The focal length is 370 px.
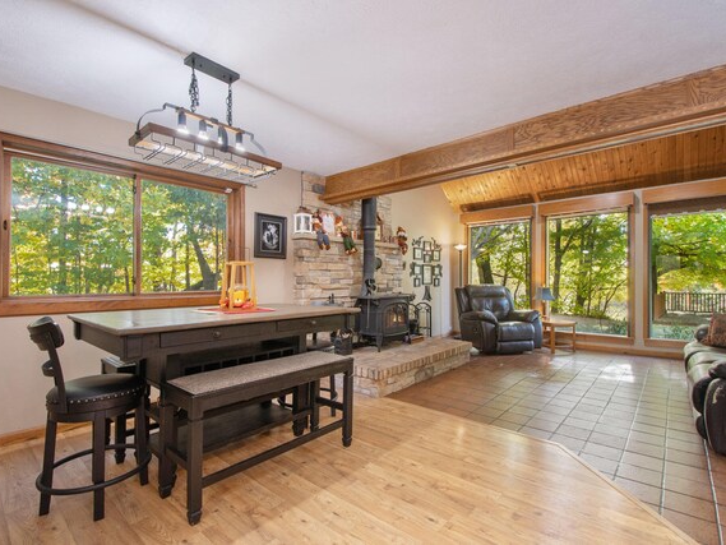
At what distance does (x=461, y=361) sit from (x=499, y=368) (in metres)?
0.48

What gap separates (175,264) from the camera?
3.51m

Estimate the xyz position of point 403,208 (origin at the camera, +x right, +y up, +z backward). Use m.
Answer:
(0.67, 1.04, -6.03)

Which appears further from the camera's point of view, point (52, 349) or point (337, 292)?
point (337, 292)

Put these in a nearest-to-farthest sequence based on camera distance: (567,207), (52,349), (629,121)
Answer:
(52,349) → (629,121) → (567,207)

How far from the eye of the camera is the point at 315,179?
14.9 ft

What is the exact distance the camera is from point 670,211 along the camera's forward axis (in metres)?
5.29

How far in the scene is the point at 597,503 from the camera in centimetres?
186

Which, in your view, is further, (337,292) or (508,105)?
(337,292)

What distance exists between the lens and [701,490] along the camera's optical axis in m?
2.00

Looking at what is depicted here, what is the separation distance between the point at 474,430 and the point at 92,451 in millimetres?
2362

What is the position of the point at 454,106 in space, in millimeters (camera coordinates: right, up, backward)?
(686, 1235, -2754)

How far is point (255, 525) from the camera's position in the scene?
5.70ft

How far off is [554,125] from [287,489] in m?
3.03

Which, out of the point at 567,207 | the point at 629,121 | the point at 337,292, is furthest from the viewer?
the point at 567,207

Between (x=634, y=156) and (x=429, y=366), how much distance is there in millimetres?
4176

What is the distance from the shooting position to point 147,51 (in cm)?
214

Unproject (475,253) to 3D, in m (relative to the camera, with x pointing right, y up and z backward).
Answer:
(2.24, 0.38, -7.35)

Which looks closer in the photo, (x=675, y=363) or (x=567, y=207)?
(x=675, y=363)

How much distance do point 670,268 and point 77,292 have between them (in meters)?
7.14

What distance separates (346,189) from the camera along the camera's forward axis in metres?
4.34

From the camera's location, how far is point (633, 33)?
192 centimetres

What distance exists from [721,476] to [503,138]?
8.69ft
